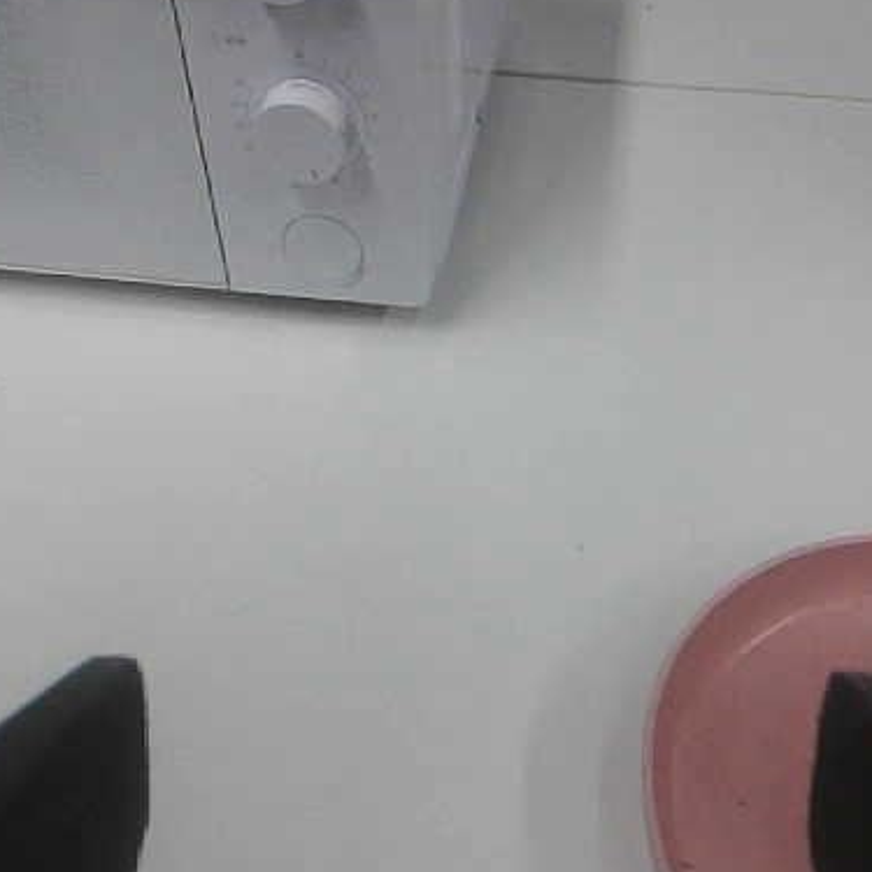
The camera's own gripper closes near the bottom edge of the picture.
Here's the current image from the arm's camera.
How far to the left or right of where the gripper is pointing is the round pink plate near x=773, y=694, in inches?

3.8 in right

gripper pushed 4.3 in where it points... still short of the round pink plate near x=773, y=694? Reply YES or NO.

YES

